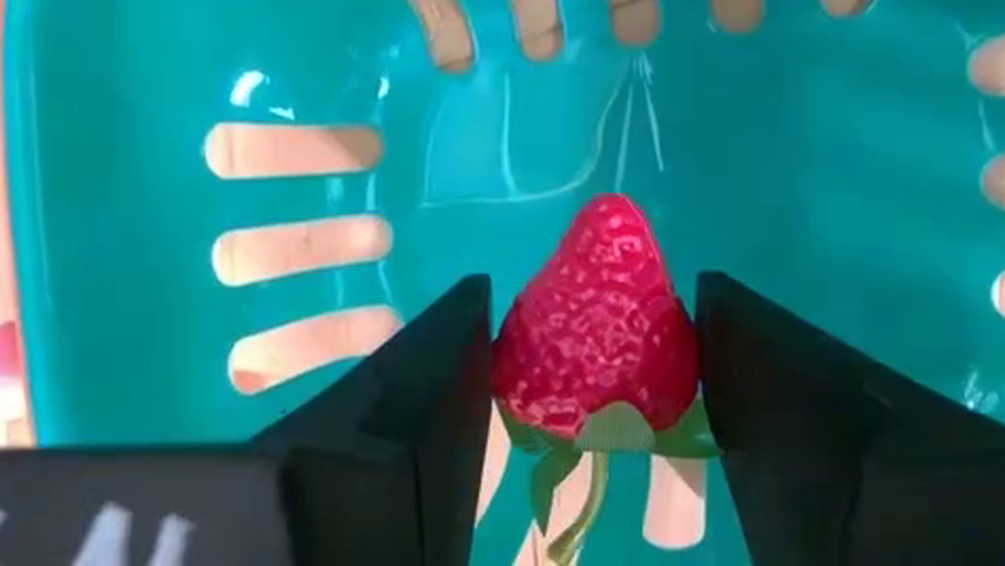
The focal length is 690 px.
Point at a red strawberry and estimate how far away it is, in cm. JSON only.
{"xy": [596, 344], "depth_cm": 9.2}
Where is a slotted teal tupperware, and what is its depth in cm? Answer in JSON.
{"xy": [800, 138], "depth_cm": 17.2}
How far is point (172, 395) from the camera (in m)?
0.14
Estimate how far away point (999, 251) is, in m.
0.16
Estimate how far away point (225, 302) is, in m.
0.16
